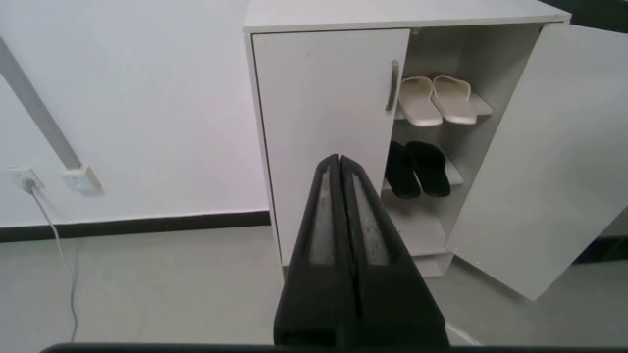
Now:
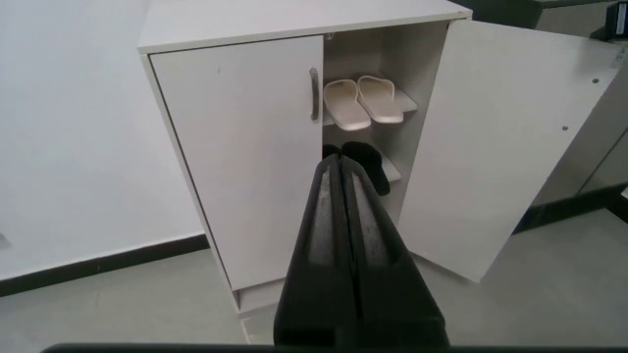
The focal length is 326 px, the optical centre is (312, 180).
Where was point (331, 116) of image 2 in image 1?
[402, 110]
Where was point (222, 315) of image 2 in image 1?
[268, 288]
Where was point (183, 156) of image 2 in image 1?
[264, 130]
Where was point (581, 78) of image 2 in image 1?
out of view
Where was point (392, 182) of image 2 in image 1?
[453, 186]
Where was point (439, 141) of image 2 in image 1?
[511, 148]
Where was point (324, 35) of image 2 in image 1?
[411, 29]
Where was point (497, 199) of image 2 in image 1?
[569, 216]
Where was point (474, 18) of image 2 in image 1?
[572, 21]
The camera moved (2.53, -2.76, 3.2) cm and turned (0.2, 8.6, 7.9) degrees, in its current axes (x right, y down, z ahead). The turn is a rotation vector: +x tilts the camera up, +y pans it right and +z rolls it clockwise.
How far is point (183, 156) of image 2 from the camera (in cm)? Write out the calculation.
In image 1: (264, 130)
Lens distortion: small
Corrected for the turn = (264, 130) rotated by (-0.2, -8.6, -7.9) degrees = (206, 140)
Disparity in x = 206 - 183 = 23 px
Pixels from centre = 206 - 312 = -106 px
Depth = (focal length × move right - pixels from centre × move ahead) / disparity = (326 × 2.53 - (-106) × 3.2) / 23 = (824.78 - (-339.2)) / 23 = 1163.98 / 23 = 50.6 cm
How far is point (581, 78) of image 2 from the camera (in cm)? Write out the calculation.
In image 1: out of view, so can't triangulate
Depth by eye ≈ 47.0 cm
